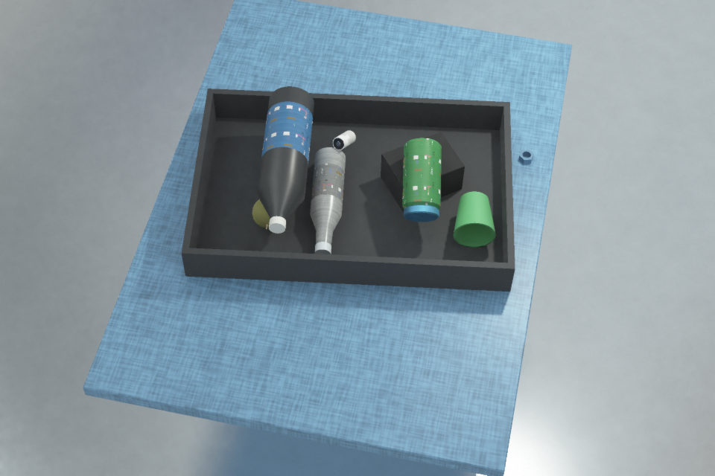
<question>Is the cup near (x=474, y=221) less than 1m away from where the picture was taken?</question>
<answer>Nope.</answer>
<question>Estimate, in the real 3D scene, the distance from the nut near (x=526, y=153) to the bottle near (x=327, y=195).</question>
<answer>0.42m.</answer>
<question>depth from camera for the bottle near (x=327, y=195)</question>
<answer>2.33m.</answer>
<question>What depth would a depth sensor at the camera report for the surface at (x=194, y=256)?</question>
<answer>2.24m.</answer>
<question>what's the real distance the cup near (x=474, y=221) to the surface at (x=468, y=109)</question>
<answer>0.29m.</answer>
